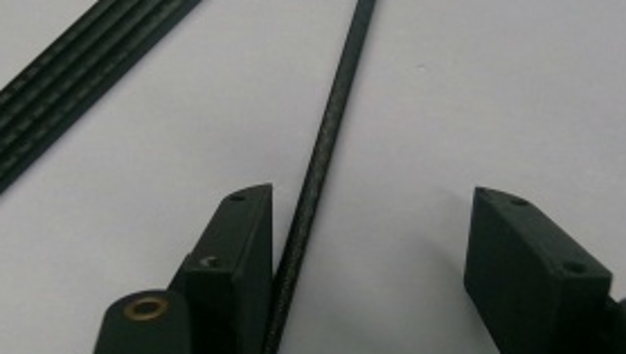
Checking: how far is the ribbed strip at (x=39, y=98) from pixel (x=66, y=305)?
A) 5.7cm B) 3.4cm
A) 5.7cm
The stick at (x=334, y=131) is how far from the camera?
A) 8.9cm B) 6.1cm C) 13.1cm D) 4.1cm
C) 13.1cm
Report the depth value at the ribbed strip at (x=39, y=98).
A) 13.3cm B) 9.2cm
A) 13.3cm
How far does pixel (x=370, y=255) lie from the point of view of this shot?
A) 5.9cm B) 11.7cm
B) 11.7cm
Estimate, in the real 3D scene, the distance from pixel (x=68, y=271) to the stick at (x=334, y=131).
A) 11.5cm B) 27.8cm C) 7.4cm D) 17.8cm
C) 7.4cm
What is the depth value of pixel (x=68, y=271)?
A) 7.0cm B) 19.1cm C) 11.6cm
C) 11.6cm
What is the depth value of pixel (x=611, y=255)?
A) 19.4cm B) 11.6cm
B) 11.6cm
